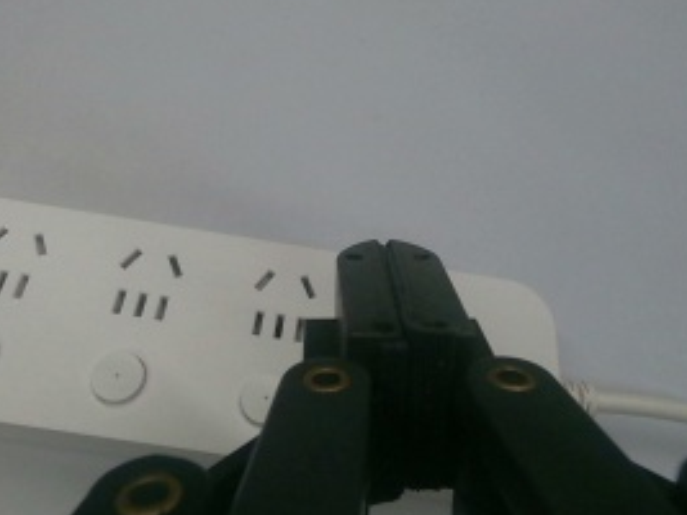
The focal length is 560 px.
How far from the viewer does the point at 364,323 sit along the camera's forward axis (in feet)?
0.268

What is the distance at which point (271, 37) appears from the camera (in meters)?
0.261

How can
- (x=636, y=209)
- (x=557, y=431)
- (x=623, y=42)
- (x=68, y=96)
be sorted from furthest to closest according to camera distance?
1. (x=623, y=42)
2. (x=636, y=209)
3. (x=68, y=96)
4. (x=557, y=431)

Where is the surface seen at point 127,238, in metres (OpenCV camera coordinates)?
(-0.068, -0.006, 0.172)

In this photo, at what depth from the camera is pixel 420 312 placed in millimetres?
83

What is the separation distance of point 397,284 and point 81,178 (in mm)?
168

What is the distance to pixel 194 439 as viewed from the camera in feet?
0.494

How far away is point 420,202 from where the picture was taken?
0.234m

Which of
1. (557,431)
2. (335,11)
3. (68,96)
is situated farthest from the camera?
(335,11)

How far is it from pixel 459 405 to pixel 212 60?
0.718 ft

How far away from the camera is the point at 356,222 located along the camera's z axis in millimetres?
225

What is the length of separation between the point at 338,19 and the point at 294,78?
0.046 meters

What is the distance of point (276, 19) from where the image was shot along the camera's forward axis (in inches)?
10.50

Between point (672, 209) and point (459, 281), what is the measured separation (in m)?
0.134

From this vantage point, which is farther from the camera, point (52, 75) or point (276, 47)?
point (276, 47)

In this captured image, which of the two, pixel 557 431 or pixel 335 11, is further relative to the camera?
pixel 335 11

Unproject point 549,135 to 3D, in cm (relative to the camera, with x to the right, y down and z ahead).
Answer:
(9.5, -5.7, 26.2)

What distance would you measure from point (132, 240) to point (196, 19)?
0.138 metres

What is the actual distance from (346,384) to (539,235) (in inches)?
7.32

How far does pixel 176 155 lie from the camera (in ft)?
0.739

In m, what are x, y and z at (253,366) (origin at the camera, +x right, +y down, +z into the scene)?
(-0.026, 0.032, 0.161)

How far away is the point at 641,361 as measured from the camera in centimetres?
21.8

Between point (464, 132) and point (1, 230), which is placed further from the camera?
point (464, 132)
